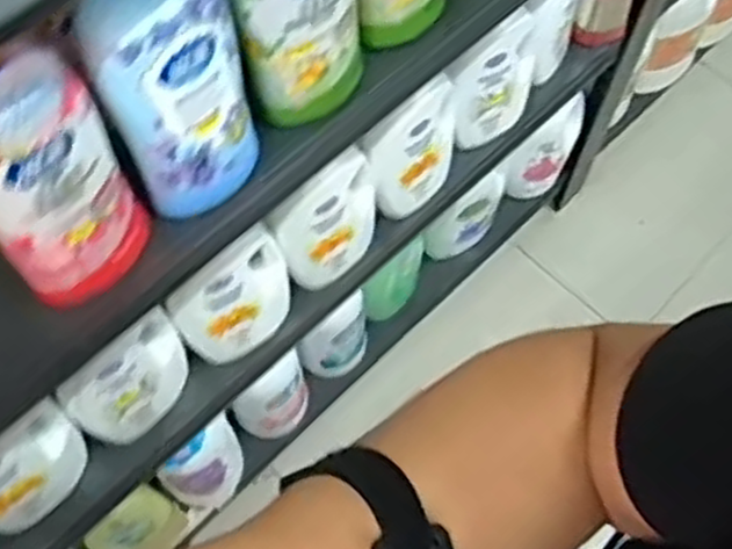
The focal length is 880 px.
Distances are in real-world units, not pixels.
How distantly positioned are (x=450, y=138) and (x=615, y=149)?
2.327 feet

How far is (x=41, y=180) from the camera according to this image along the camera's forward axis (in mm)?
550

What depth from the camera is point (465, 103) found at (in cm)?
104.7

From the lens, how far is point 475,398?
14.20 inches

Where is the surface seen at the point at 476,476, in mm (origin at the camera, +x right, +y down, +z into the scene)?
(42, 77, 345)

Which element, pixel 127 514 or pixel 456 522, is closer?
pixel 456 522

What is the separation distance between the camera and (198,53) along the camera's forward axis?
576 millimetres

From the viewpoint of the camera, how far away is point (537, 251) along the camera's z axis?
164.0cm

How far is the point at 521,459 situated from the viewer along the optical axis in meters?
0.35

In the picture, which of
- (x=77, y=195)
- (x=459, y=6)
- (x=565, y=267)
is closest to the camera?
(x=77, y=195)

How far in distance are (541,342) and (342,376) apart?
101.3 cm

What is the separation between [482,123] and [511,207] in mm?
465

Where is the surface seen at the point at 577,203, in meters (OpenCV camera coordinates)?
(0.395, -0.134, 1.662)

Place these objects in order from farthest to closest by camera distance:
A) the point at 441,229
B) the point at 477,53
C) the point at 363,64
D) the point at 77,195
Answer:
the point at 441,229, the point at 477,53, the point at 363,64, the point at 77,195

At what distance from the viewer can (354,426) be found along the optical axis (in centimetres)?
164.0

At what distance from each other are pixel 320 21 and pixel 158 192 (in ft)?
0.59

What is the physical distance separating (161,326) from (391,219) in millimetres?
322

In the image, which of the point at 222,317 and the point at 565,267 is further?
the point at 565,267

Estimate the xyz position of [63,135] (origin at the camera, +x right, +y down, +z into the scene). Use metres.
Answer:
(-0.186, -0.086, 0.535)

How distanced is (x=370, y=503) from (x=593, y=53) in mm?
1046

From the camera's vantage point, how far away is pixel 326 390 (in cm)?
142.3

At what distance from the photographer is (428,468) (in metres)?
0.34

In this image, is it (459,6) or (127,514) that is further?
(127,514)
